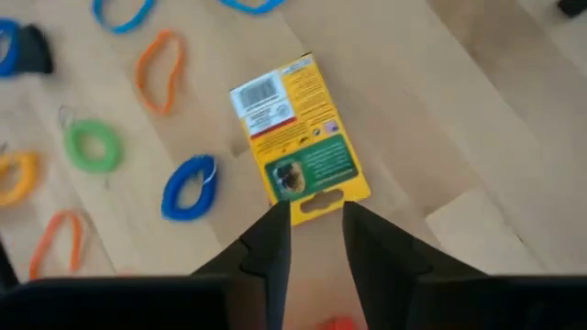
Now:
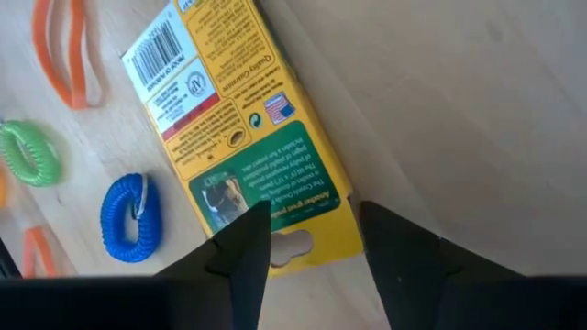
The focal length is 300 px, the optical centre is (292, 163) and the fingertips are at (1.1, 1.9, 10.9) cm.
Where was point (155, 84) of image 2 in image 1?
[253, 108]
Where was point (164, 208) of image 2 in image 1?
[220, 179]
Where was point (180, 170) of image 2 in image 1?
[260, 156]
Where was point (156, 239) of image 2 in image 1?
[206, 204]
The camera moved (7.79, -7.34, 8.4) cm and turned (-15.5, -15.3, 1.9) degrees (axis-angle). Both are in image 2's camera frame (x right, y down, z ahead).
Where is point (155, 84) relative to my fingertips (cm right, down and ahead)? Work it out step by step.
In image 1: (253, 108)
Lens distortion: small
Without the rotation = (253, 108) rotated by (15.5, 15.3, -1.9) degrees = (331, 17)
Parallax in x = 331 − 155 = 176 px
Pixels from centre = 331 − 292 = 39 px
Depth = (focal length × move right − pixels from centre × move ahead) ÷ parallax = (300 × 7.79 − 39 × 8.4) ÷ 176 = (2337 − 327.6) ÷ 176 = 2009.4 ÷ 176 = 11.4 cm
Right of the camera = (x − centre x) × depth ÷ focal length = (155 − 292) × 11.4 ÷ 300 = -5.2 cm
Down from the camera = (y − centre y) × depth ÷ focal length = (84 − 163) × 11.4 ÷ 300 = -3.0 cm
From the fingertips = (right, down, depth) − fingertips = (-5.2, -3.0, 11.4) − (1.1, 1.9, 10.9) = (-6.3, -4.9, 0.5) cm
Would the fingertips close on that exact spot? no
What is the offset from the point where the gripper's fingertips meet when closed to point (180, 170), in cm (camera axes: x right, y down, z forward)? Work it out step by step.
In image 1: (260, 156)
Lens distortion: small
Without the rotation = (260, 156) rotated by (15.5, 15.3, -1.9) degrees = (340, 71)
Parallax in x = 340 − 180 = 160 px
Pixels from centre = 340 − 292 = 48 px
Depth = (focal length × move right − pixels from centre × move ahead) ÷ parallax = (300 × 7.79 − 48 × 8.4) ÷ 160 = (2337 − 403.2) ÷ 160 = 1933.8 ÷ 160 = 12.1 cm
Right of the camera = (x − centre x) × depth ÷ focal length = (180 − 292) × 12.1 ÷ 300 = -4.5 cm
Down from the camera = (y − centre y) × depth ÷ focal length = (170 − 163) × 12.1 ÷ 300 = 0.3 cm
From the fingertips = (right, down, depth) − fingertips = (-4.5, 0.3, 12.1) − (1.1, 1.9, 10.9) = (-5.6, -1.6, 1.2) cm
Would the fingertips close on that exact spot? no
